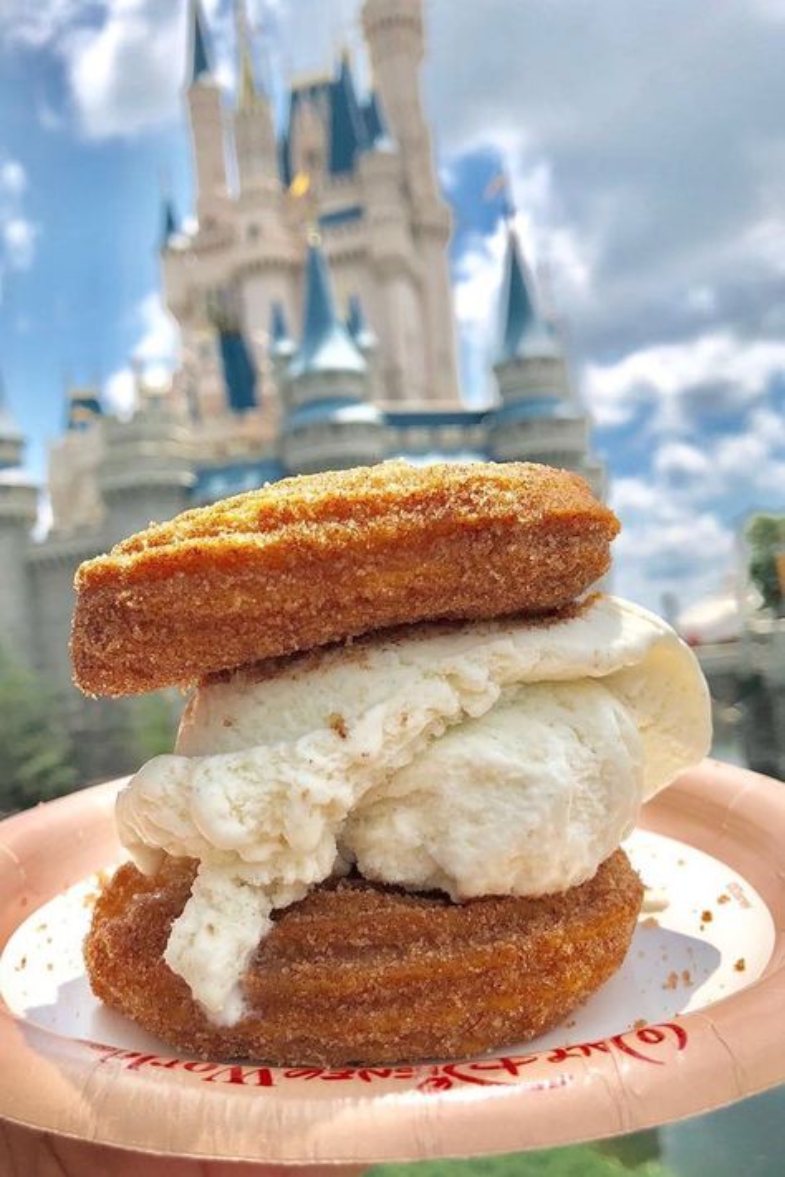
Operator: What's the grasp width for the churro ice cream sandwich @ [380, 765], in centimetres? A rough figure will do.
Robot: 12 cm
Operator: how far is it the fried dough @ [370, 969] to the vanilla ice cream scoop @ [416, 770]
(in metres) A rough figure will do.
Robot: 0.04 m
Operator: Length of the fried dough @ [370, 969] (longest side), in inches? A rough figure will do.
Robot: 4 in
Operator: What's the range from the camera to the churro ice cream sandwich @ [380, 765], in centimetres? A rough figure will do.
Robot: 28 cm
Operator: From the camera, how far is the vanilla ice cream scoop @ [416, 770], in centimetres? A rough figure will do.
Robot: 29 cm
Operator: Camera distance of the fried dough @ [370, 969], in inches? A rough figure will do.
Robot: 11 in
